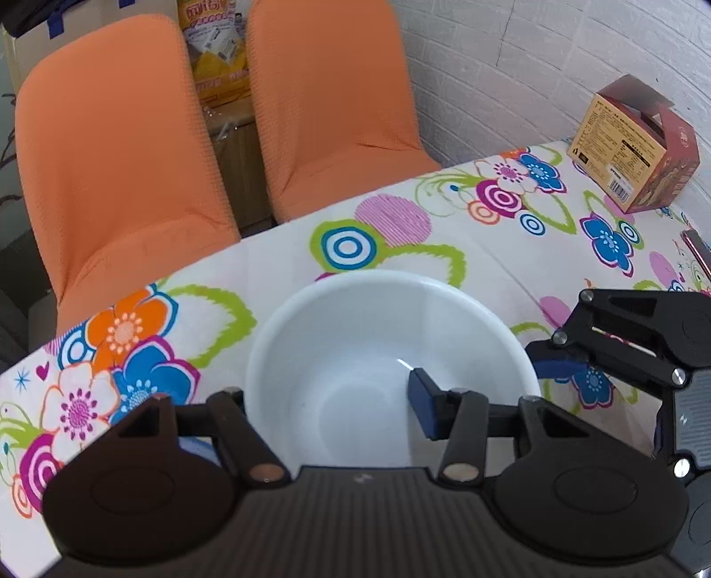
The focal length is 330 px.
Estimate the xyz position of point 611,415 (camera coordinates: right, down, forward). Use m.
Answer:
(0.168, 0.083, 0.170)

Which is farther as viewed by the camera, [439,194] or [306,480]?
[439,194]

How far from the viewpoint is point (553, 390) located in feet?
0.58

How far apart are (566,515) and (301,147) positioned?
0.67 meters

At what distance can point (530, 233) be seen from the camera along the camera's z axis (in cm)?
25.7

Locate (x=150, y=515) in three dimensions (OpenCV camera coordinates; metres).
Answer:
(-0.039, 0.039, 0.039)

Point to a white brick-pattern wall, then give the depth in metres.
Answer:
(510, 66), 0.537 metres

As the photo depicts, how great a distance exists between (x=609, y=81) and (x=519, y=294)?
21.11 inches

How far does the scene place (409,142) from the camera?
0.72 meters

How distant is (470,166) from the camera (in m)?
0.30

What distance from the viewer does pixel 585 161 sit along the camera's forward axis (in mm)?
346

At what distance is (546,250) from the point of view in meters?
0.25

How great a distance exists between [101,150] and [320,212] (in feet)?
1.44

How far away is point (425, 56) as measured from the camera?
702 mm

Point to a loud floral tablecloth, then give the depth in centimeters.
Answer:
(276, 253), 20.9 centimeters

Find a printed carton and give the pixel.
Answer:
[635, 147]

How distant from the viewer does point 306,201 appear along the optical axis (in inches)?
23.07

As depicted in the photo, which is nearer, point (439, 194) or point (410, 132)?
point (439, 194)

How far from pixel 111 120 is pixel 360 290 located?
516mm

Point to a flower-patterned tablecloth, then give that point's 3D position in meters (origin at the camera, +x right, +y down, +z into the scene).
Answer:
[400,231], at (0.024, -0.045, 0.234)

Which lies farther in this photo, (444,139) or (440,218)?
(444,139)
